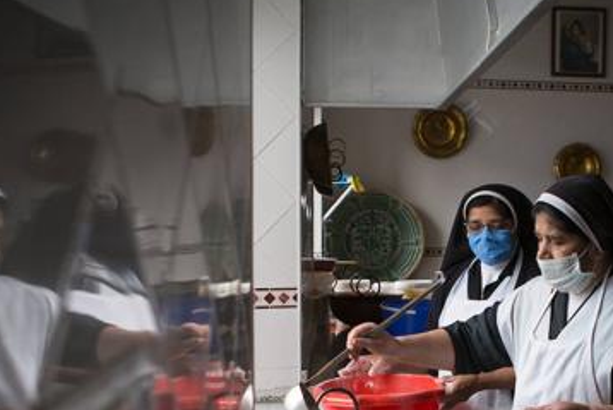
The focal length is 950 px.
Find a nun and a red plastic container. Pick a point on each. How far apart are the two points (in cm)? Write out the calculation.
Nun: at (588, 395), depth ~ 279.0 cm
Red plastic container: at (384, 400), depth ~ 271.8 cm
Gap across the image ~ 60.4 cm
Depth gap = 279.0 - 271.8 = 7.2 cm
Total distance = sqrt(gap across the image**2 + depth gap**2) = sqrt(60.4**2 + 7.2**2) = 60.8 cm
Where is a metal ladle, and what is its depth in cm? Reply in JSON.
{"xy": [305, 400], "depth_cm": 240.9}
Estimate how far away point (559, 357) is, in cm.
286.0
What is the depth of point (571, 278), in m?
2.833
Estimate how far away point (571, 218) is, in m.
2.789
